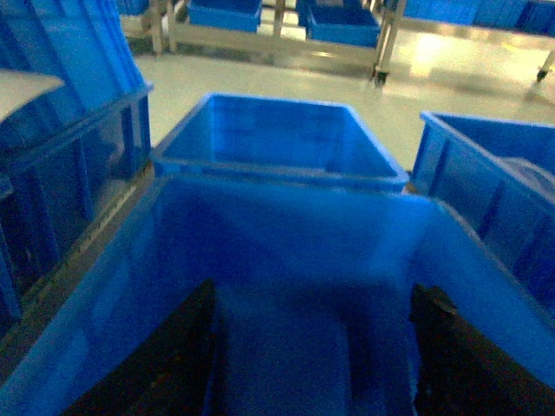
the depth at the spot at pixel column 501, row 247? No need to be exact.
52 cm

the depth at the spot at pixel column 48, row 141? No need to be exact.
42 cm

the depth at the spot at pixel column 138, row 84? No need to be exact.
70 cm

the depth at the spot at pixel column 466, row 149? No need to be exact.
60 cm

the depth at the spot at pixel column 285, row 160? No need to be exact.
83 cm

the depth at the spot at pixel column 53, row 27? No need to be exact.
47 cm

